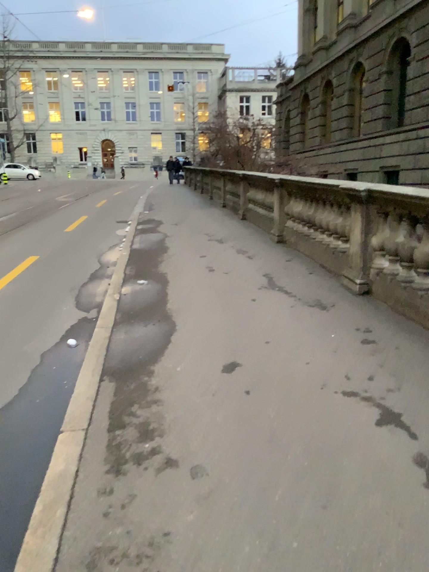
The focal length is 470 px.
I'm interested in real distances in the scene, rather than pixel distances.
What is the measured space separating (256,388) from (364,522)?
1.18 m

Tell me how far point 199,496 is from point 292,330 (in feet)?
6.72

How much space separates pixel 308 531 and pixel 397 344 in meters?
2.05

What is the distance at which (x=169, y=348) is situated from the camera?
3688mm

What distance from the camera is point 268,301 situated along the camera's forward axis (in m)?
4.62

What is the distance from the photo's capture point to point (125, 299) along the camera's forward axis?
4.99m

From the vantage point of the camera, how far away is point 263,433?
2.51 metres

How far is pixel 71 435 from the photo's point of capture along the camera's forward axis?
8.46ft

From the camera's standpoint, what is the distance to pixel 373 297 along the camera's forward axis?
453cm

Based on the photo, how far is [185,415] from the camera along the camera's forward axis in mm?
2709

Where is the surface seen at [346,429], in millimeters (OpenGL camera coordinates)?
(708, -796, -2521)

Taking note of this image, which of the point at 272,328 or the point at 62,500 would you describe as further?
the point at 272,328

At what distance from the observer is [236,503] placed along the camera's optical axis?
2.02m

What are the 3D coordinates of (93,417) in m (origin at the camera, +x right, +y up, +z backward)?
(-0.69, -0.80, -2.74)

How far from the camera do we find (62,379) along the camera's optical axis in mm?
3369

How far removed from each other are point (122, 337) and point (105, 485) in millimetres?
1852

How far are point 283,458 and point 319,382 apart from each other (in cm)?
84

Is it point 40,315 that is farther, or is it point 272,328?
point 40,315

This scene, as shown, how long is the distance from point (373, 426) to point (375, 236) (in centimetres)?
244

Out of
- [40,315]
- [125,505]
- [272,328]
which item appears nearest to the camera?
[125,505]

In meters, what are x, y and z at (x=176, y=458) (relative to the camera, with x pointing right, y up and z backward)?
(-0.18, -0.88, -2.33)

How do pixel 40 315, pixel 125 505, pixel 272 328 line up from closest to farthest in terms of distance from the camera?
pixel 125 505
pixel 272 328
pixel 40 315

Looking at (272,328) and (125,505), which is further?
(272,328)
